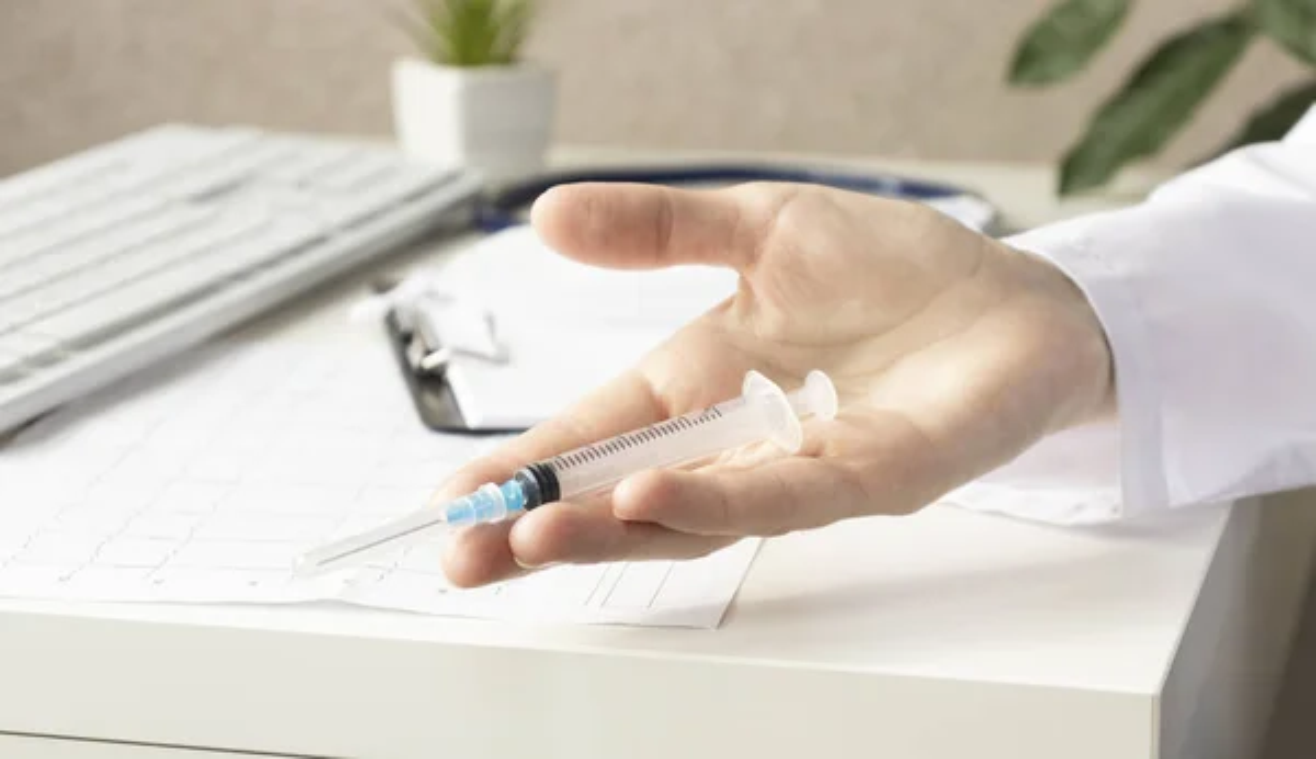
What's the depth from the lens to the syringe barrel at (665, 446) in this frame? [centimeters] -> 67.6
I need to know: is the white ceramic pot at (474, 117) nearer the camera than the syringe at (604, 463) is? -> no
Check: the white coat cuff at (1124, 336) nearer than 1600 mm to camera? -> yes
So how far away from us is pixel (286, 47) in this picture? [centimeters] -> 135.2
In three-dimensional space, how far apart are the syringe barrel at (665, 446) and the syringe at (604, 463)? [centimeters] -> 2.0
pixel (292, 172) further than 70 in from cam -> no
